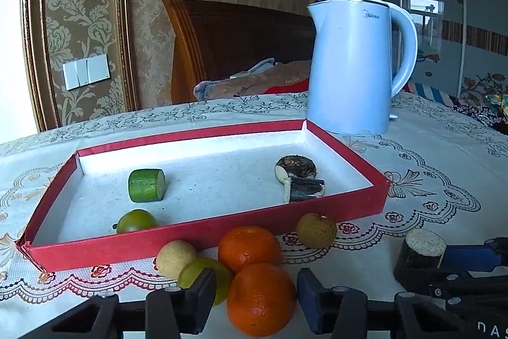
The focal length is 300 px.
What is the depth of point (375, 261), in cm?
22.2
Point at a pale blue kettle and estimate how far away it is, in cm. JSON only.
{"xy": [352, 87], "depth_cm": 43.9}
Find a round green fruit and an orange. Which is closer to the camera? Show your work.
Round green fruit: at (135, 220), depth ≈ 21.9 cm
Orange: at (260, 304), depth ≈ 15.4 cm
Comparison: 15.4 < 21.9
Answer: orange
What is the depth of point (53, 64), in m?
0.709
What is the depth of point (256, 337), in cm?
16.9
